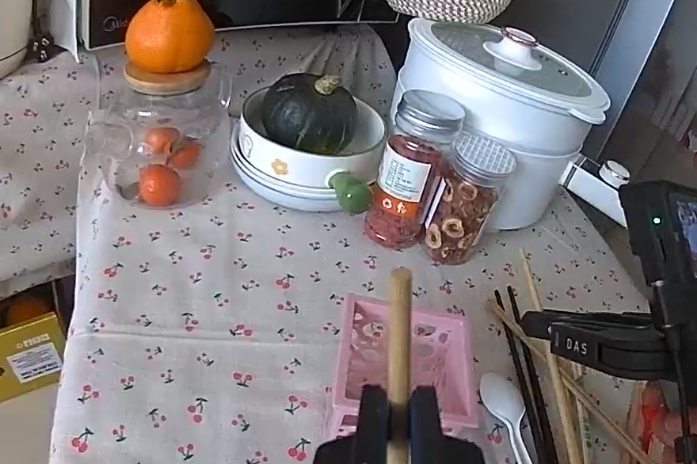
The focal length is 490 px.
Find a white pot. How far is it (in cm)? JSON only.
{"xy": [521, 92], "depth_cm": 40.2}
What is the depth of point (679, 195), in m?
0.217
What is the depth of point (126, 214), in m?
0.405
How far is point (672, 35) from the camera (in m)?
0.597
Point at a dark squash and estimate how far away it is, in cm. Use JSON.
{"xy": [306, 110], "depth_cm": 43.3}
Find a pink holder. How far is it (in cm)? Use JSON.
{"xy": [442, 342], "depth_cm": 29.8}
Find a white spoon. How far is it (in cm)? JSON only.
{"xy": [499, 396], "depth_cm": 37.0}
